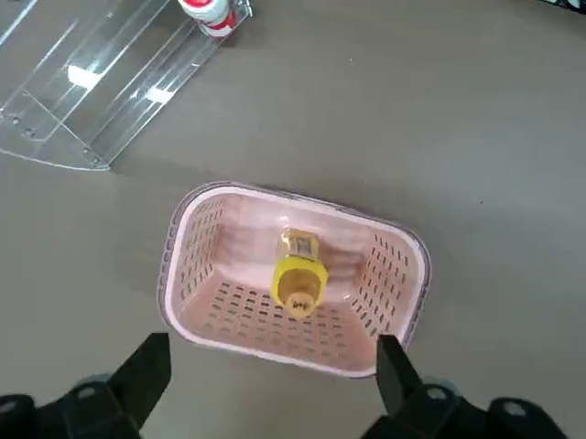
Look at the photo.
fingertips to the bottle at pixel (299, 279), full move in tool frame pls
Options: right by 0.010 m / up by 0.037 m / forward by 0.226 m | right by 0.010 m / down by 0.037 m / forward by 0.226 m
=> right by 0.010 m / down by 0.037 m / forward by 0.226 m
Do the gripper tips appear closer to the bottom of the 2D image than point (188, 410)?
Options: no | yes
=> no
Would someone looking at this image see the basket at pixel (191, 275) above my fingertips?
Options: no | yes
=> yes
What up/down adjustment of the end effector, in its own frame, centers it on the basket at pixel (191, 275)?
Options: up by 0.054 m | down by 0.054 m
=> down by 0.054 m
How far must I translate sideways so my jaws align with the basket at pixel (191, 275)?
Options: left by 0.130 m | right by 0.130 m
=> left by 0.130 m
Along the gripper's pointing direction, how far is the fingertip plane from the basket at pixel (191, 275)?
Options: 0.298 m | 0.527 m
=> 0.298 m
